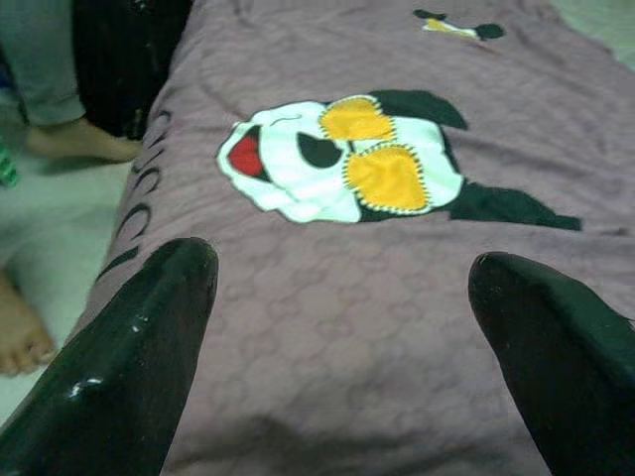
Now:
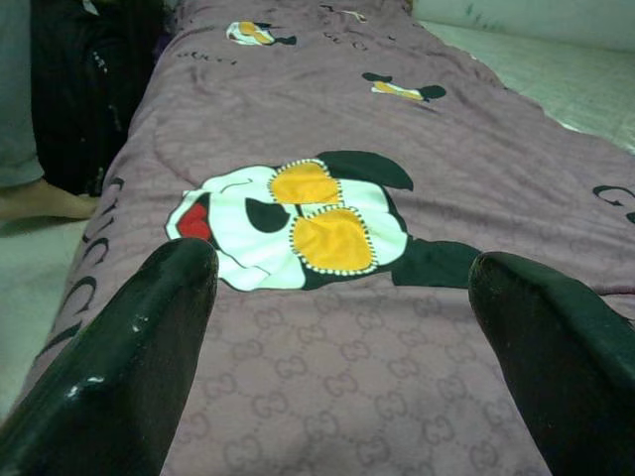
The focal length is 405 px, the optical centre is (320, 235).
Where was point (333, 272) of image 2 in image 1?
[388, 209]
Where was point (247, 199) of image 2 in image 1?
[298, 134]
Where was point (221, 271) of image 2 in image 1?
[274, 204]
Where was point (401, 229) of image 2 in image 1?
[456, 171]
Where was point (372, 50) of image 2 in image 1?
out of view
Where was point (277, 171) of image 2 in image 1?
[327, 107]
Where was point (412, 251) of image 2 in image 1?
[466, 195]
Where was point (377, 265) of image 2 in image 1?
[432, 206]
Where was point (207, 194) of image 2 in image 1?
[258, 127]
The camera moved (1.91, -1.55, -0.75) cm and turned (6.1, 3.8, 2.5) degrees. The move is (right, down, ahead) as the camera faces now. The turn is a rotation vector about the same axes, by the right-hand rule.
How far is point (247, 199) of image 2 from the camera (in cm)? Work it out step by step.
Same point in image 1: (298, 134)
Lens distortion: small
Corrected for the turn = (298, 134) rotated by (-6.1, -3.8, -2.5) degrees = (268, 180)
Disparity in x = 268 - 247 = 21 px
Pixels from centre = 268 - 320 = -52 px
Depth = (focal length * move right - pixels from centre * move ahead) / disparity = (405 * 1.91 - (-52) * (-0.75)) / 21 = (773.55 - 39) / 21 = 734.55 / 21 = 35.0 cm
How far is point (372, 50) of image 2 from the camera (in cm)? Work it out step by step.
Same point in image 1: out of view, so can't triangulate
Depth by eye ≈ 82.0 cm
